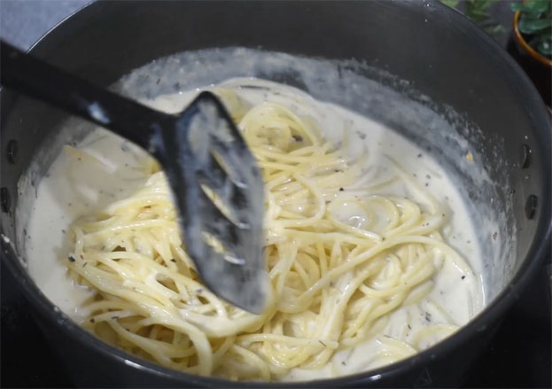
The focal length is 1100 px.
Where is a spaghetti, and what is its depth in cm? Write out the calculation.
Location: (305, 261)
Endpoints: (81, 283), (439, 237)
Size in the image = √((439 - 81)² + (283 - 237)²) = 361 px
True size ≈ 17.1 cm
Depth = focal length × true size / size in the image = 1100 × 17.1 / 361 = 52.1 cm
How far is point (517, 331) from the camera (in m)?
0.52
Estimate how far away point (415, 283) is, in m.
0.52
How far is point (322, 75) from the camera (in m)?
0.61
